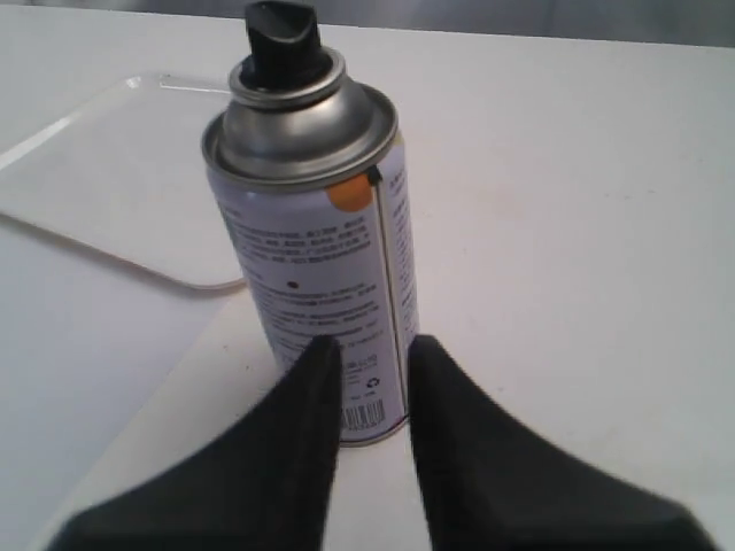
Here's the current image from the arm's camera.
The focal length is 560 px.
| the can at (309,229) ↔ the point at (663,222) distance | 26.2 cm |
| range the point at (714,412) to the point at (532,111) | 26.5 cm |
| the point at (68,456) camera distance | 24.7 cm |
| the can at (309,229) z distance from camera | 15.4 cm |
